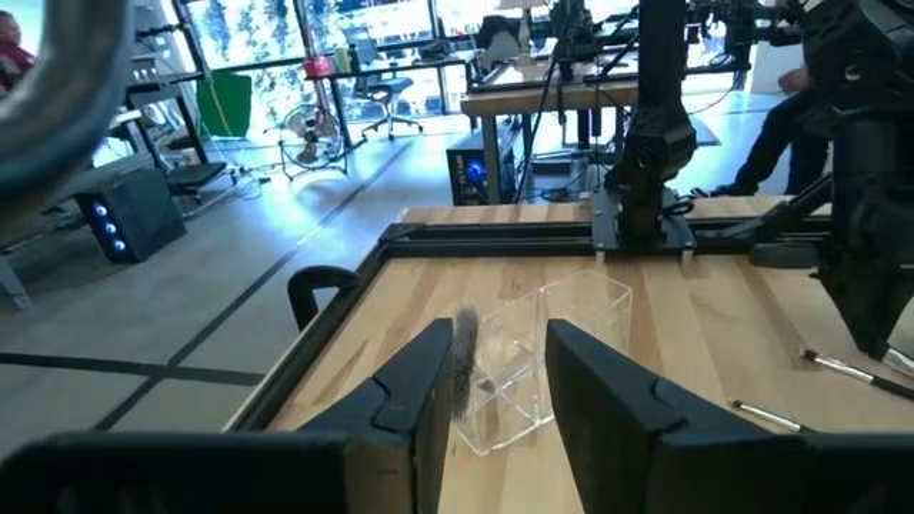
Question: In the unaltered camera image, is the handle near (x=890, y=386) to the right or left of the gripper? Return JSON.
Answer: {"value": "right"}

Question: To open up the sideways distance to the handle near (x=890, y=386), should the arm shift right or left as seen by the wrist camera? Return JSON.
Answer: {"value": "left"}

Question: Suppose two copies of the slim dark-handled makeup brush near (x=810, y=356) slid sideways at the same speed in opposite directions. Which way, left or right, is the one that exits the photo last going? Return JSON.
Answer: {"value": "left"}

